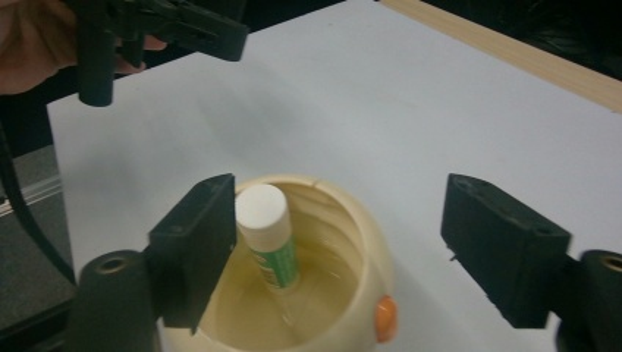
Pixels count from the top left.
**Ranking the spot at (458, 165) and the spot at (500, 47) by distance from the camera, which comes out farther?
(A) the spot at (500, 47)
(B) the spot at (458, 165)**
A

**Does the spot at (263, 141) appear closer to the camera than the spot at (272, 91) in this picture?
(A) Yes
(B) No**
A

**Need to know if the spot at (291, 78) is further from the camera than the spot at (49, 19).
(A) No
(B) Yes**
B

